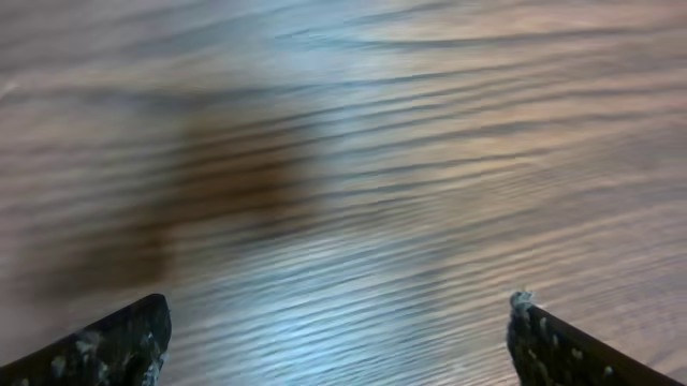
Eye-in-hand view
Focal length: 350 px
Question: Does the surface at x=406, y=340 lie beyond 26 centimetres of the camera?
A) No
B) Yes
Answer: A) No

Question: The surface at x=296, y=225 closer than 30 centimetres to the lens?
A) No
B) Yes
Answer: B) Yes

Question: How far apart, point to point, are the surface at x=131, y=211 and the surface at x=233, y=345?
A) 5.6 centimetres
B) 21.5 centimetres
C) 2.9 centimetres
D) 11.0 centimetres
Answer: A) 5.6 centimetres

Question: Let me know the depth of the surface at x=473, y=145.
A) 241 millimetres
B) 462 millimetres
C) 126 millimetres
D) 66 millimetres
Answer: C) 126 millimetres

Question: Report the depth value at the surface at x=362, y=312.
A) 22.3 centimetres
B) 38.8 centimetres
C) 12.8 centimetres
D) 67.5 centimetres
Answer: C) 12.8 centimetres

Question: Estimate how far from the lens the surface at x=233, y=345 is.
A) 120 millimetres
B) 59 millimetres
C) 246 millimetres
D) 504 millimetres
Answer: A) 120 millimetres

